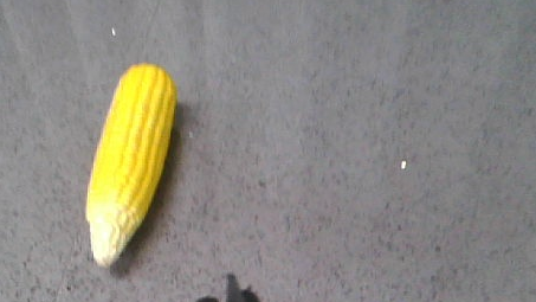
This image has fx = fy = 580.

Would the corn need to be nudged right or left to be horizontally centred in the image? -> right
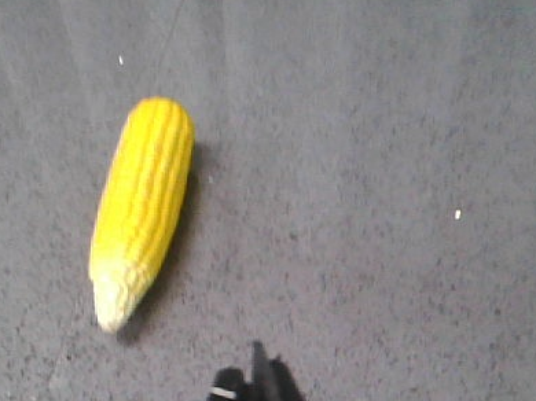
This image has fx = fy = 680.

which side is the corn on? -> left
